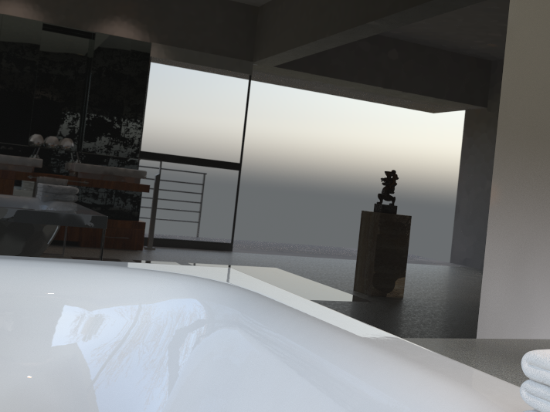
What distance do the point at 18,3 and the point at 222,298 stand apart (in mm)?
1988

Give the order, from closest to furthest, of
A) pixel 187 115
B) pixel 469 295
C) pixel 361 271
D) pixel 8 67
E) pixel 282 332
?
pixel 282 332 < pixel 8 67 < pixel 187 115 < pixel 361 271 < pixel 469 295

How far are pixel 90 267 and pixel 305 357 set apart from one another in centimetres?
88

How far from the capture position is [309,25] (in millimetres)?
3675

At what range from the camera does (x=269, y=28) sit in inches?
141

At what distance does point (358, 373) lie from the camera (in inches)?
47.7

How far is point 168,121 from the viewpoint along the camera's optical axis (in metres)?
3.40

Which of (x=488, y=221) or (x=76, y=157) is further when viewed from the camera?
(x=488, y=221)

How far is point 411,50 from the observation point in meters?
3.95

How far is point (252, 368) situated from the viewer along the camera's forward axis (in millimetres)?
1549

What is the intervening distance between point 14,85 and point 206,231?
3.74ft

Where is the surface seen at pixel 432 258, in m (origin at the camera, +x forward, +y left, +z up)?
(4.09, -0.95, -0.32)

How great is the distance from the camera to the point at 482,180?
4.21m

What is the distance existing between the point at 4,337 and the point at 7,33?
173 cm

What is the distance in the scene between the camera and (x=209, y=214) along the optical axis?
3517 mm

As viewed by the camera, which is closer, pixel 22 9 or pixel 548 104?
pixel 22 9

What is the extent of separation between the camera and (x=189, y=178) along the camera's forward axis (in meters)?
3.46

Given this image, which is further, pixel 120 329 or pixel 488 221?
pixel 488 221

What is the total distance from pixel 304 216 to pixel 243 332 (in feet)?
6.89

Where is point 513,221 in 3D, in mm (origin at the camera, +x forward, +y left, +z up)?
(4330, -1521, -101)

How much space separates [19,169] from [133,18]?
0.89 metres

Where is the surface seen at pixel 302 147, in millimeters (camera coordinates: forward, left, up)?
(3703, -149, 317)

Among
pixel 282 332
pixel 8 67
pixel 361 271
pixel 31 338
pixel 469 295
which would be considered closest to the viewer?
pixel 282 332
